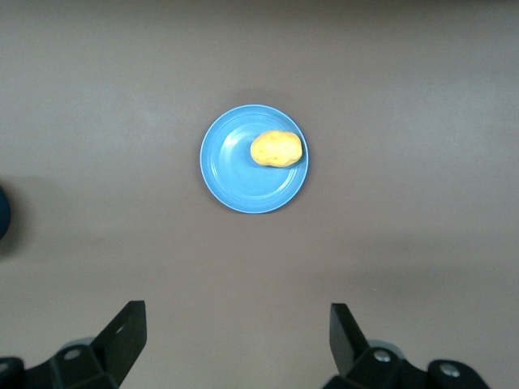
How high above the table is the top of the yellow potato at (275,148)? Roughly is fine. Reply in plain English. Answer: Measured up from the table, the highest point of the yellow potato at (275,148) is at 5 cm.
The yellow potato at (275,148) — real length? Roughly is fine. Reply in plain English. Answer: The longest measurement of the yellow potato at (275,148) is around 9 cm.
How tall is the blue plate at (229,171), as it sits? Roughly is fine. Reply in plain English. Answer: As it sits, the blue plate at (229,171) is 2 cm tall.
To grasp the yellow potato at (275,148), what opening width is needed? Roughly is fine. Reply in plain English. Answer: To fit around the yellow potato at (275,148), the fingers should spread 6 cm.
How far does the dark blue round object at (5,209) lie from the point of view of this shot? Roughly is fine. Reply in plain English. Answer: Looking through the camera, the dark blue round object at (5,209) is about 61 cm away.
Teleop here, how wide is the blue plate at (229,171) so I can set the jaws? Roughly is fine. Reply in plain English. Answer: To fit around the blue plate at (229,171), the fingers should spread 20 cm.
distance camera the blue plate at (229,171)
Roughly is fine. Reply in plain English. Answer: By my estimate, the blue plate at (229,171) is 59 cm from the camera.
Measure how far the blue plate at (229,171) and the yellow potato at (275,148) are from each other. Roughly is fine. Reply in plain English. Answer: The Euclidean distance from the blue plate at (229,171) to the yellow potato at (275,148) measures 10 cm.
